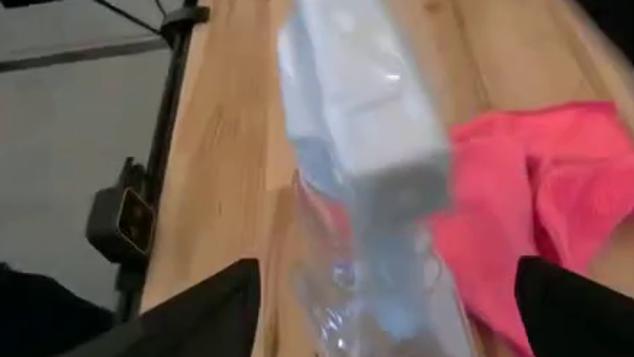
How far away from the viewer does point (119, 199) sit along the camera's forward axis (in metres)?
0.375

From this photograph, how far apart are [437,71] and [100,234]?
0.346m

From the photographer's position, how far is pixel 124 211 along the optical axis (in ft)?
1.220

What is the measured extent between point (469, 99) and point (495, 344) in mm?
241

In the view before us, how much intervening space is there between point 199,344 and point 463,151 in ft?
1.101

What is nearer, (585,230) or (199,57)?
(585,230)

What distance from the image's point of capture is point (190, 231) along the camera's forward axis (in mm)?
415

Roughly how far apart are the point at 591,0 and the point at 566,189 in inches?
8.76

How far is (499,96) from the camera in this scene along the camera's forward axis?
0.443m

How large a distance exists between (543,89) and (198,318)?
1.478ft

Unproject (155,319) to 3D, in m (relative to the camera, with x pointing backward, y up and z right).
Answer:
(-0.070, -0.021, -0.024)

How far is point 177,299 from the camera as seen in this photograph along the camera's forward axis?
0.254 feet

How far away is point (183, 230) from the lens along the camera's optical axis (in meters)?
0.417

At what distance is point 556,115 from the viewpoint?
15.60 inches

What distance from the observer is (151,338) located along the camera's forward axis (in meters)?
0.066

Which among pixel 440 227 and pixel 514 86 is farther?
pixel 514 86

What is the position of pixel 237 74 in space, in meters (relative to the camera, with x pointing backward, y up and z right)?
(-0.540, 0.116, -0.088)

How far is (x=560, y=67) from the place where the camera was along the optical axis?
1.489ft

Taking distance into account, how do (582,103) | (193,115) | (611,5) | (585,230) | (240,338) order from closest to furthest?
(240,338), (611,5), (585,230), (582,103), (193,115)

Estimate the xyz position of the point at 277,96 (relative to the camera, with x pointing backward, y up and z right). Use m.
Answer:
(-0.504, 0.086, -0.040)

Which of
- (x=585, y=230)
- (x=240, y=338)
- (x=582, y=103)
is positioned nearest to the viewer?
(x=240, y=338)

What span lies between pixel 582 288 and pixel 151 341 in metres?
0.074
